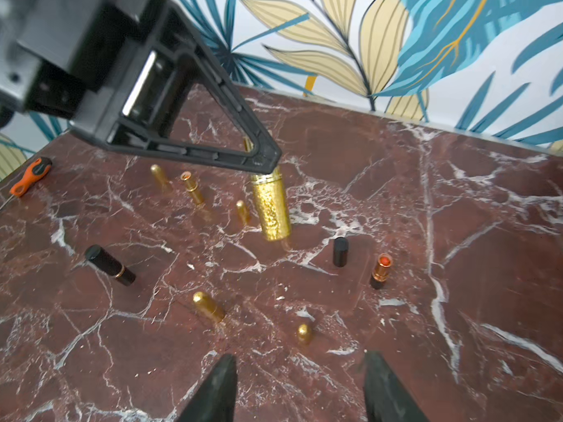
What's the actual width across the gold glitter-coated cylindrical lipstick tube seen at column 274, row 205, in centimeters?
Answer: roughly 1.8 centimeters
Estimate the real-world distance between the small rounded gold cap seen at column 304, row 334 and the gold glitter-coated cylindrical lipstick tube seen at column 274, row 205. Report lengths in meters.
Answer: ~0.205 meters
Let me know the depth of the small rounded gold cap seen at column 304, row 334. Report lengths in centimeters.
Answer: Somewhere near 31.7 centimeters.
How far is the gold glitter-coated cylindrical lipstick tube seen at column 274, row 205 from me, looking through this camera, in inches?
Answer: Somewhere near 6.5 inches.
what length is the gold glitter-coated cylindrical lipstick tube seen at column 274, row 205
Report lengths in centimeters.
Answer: Somewhere around 4.0 centimeters.
